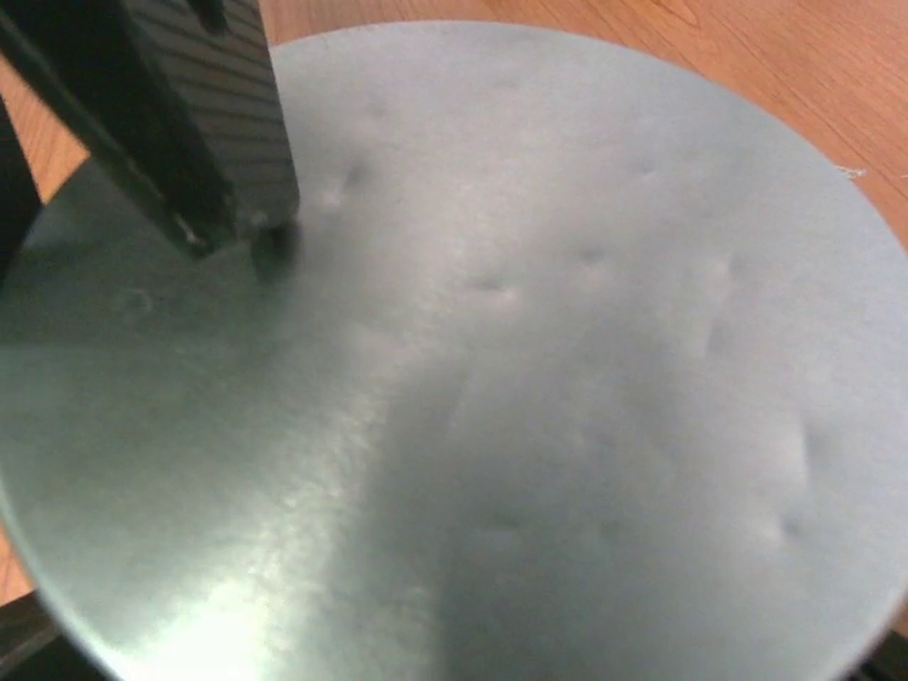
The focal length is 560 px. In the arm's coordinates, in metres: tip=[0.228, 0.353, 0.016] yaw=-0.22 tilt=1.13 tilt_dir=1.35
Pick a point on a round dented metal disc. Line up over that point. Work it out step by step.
Round dented metal disc: pixel (556, 414)
Where the gripper would land: (461, 536)
Offset right in the picture ~ 0.008 m
Offset up in the picture ~ -0.012 m (measured parallel to the ground, though from here the point appears above the landing spot)
Picture right, in the arm's axes = (cos(yaw), sin(yaw)) = (cos(-0.22), sin(-0.22)) = (0.976, -0.218)
Picture up, in the arm's axes = (-sin(yaw), cos(yaw)) = (0.218, 0.976)
Move = offset right * picture right + offset up * picture up = 0.008 * (0.976, -0.218) + (-0.012) * (0.218, 0.976) = (0.005, -0.013) m
New position = tip + move = (0.228, 0.353) + (0.005, -0.013) = (0.233, 0.340) m
Length of the move = sqrt(0.005**2 + (-0.013)**2) = 0.014 m
Already lined up (within 0.02 m)? 0.014 < 0.02, so yes
